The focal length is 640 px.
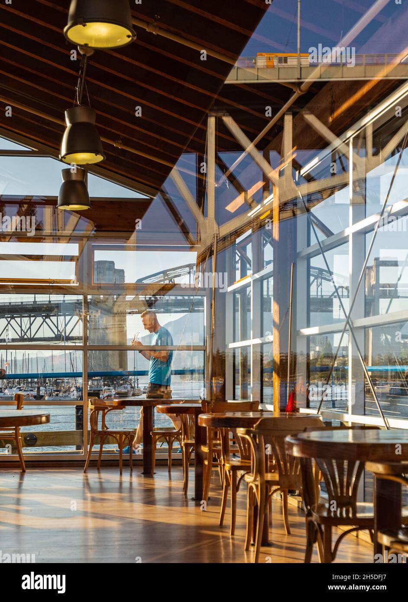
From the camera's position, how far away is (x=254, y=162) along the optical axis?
625cm

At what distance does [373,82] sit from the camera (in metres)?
4.23

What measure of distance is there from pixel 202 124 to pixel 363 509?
4289 mm

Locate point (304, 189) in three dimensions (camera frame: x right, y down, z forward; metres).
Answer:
(0.85, -0.95, 5.38)

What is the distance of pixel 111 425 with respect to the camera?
7434mm

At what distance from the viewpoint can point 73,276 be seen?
24.9 feet

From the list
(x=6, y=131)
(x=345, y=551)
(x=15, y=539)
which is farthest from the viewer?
(x=6, y=131)

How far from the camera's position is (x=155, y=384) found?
768 cm

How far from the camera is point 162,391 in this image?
7.69 meters

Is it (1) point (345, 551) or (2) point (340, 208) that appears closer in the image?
(1) point (345, 551)

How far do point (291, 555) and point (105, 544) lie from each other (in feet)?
3.89

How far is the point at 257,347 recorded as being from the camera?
21.4 ft

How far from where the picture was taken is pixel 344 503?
9.70 ft

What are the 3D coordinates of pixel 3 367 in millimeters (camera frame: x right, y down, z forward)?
(-2366, 789, 7492)

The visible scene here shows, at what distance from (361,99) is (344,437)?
8.47ft

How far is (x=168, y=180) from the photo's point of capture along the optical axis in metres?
7.06

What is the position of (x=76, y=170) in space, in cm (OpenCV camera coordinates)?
(-112, -114, 557)

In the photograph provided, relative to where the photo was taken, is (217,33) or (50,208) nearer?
(217,33)

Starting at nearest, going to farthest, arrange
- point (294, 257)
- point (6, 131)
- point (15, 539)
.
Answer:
point (15, 539), point (294, 257), point (6, 131)

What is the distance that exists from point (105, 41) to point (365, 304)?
2301 mm

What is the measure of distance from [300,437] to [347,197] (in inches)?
89.2

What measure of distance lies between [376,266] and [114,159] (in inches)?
128
